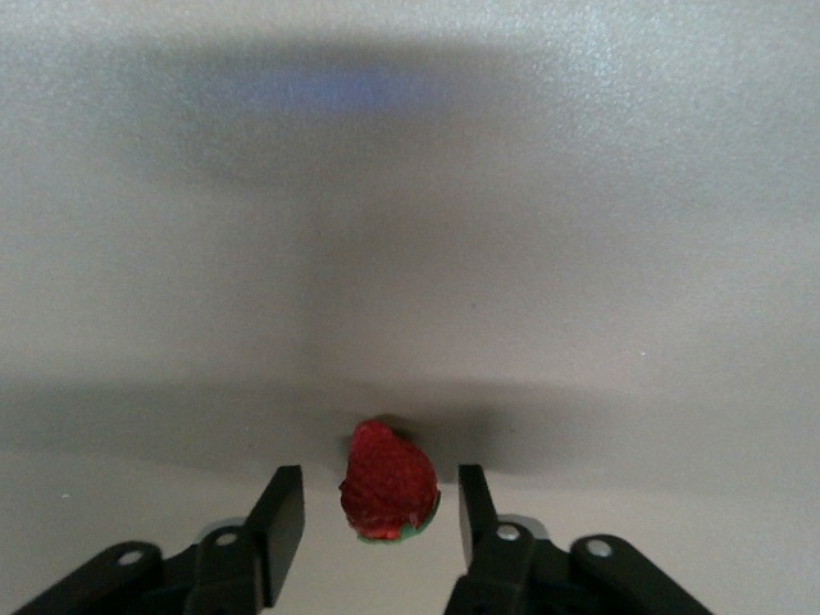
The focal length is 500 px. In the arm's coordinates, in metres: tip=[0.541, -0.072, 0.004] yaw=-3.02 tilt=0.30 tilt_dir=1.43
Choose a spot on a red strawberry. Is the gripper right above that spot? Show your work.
Red strawberry: pixel (388, 487)
Where the gripper would land: (380, 489)
Offset right in the image ≈ 0.003 m
Offset up in the image ≈ 0.012 m
Image right, in the arm's axes = (cos(yaw), sin(yaw)) = (cos(-3.02), sin(-3.02)) = (-0.993, -0.121)
Image up, in the arm's axes = (-sin(yaw), cos(yaw)) = (0.121, -0.993)
Move = offset right · image right + offset up · image up = 0.003 · (-0.993, -0.121) + 0.012 · (0.121, -0.993) = (-0.002, -0.012) m
Goal = tip + move = (0.541, -0.072) + (-0.002, -0.012) = (0.539, -0.084) m
Distance to move = √((-0.002)² + (-0.012)²) = 0.012 m
Lined up (within 0.02 m)? 0.012 < 0.02, so yes
